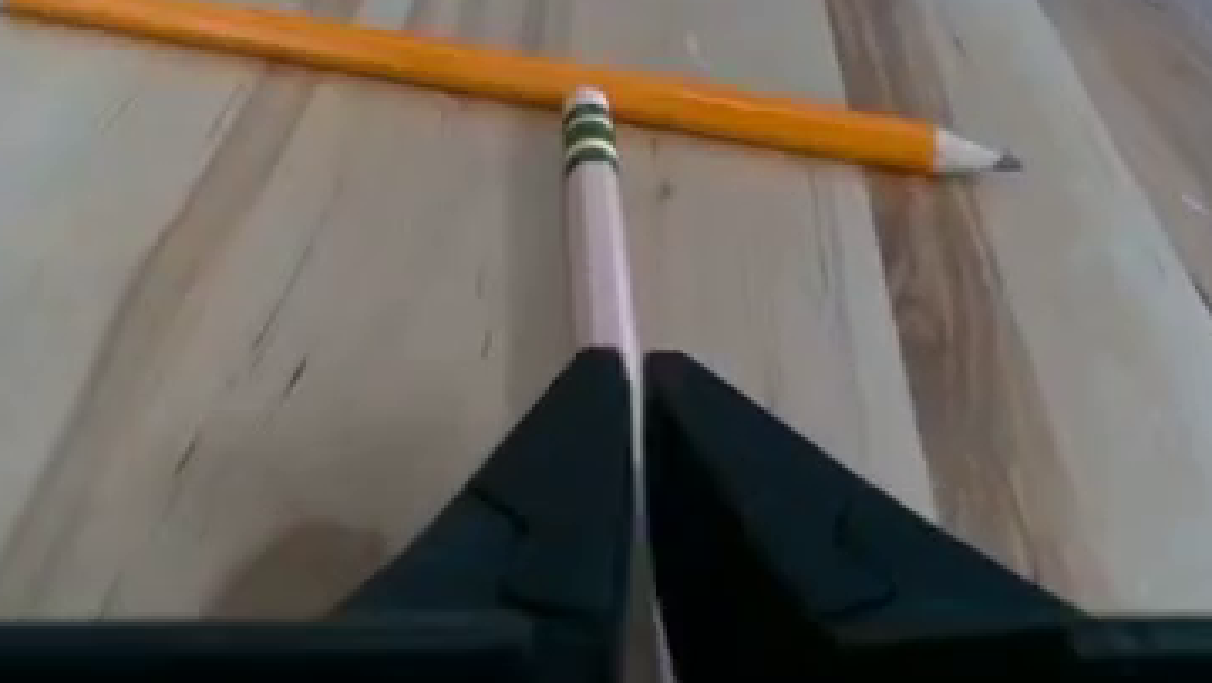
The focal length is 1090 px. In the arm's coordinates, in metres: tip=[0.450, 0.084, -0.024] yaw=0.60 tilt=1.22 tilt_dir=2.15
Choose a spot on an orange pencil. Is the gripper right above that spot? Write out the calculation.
Orange pencil: pixel (456, 55)
Where the gripper would land: (614, 562)
Offset right in the image ≈ -0.026 m
Offset up in the image ≈ 0.102 m
Image right, in the arm's axes = (cos(yaw), sin(yaw)) = (cos(0.60), sin(0.60)) = (0.825, 0.565)
Image up, in the arm's axes = (-sin(yaw), cos(yaw)) = (-0.565, 0.825)
Move = offset right * image right + offset up * image up = -0.026 * (0.825, 0.565) + 0.102 * (-0.565, 0.825) = (-0.079, 0.069) m
Target = tip + move = (0.450, 0.084) + (-0.079, 0.069) = (0.371, 0.153) m
Length of the move = sqrt((-0.079)^2 + 0.069^2) = 0.105 m
Lined up (within 0.02 m)? 0.105 >= 0.02, so no
